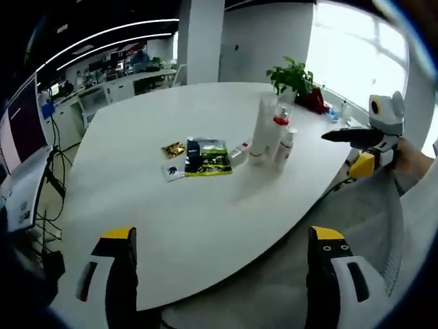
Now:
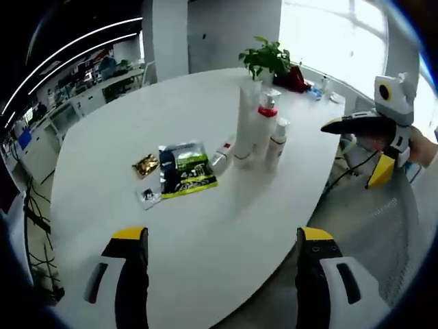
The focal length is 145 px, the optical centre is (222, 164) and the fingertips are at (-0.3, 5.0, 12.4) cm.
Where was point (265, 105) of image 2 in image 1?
[279, 115]
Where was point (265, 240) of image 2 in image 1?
[264, 222]
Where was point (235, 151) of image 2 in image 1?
[250, 149]
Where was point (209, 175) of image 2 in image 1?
[226, 165]
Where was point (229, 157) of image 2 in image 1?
[245, 154]
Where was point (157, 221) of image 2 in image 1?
[177, 194]
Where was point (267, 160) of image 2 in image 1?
[276, 161]
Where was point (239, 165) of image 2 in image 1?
[253, 162]
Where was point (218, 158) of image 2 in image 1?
[236, 153]
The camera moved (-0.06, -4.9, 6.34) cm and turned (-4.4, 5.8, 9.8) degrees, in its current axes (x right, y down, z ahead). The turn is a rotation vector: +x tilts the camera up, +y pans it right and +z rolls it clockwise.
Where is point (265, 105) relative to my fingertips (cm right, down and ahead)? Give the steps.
Match in image 1: (279, 115)
Lens distortion: too large to triangulate
Depth ≈ 25.9 cm
Right of the camera ≈ 8.5 cm
Down from the camera ≈ -11.5 cm
Offset = (right, down, depth) - fingertips = (8.5, -11.5, 25.9) - (-0.3, 5.0, 12.4) = (8.8, -16.5, 13.5) cm
Is that point where the fingertips would close? no
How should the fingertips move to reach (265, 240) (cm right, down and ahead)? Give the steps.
Match in image 1: (264, 222)
Lens distortion: too large to triangulate
Depth ≈ 21.9 cm
Right of the camera ≈ 7.4 cm
Down from the camera ≈ 13.0 cm
Offset = (right, down, depth) - fingertips = (7.4, 13.0, 21.9) - (-0.3, 5.0, 12.4) = (7.7, 8.0, 9.5) cm
Is that point where the fingertips would close? no
